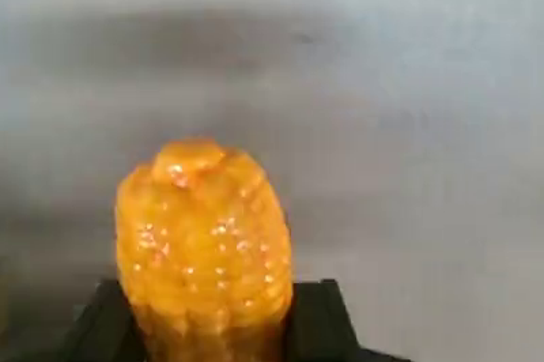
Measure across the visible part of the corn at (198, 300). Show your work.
Real size ≈ 3.8 cm
Edge pixels: (130, 305), (291, 295)
Apparent size = √((291 - 130)² + (305 - 295)²) = 161 px
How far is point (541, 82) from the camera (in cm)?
23.3
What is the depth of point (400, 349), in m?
0.268
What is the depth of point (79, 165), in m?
0.256
